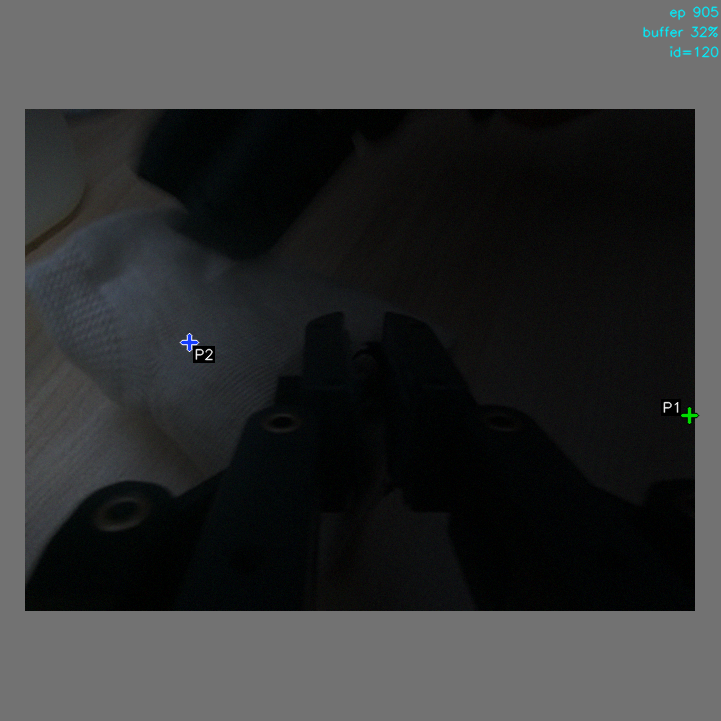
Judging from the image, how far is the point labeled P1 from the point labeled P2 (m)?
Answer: My estimate is 0.140 metres.
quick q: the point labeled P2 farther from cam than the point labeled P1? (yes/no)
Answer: no
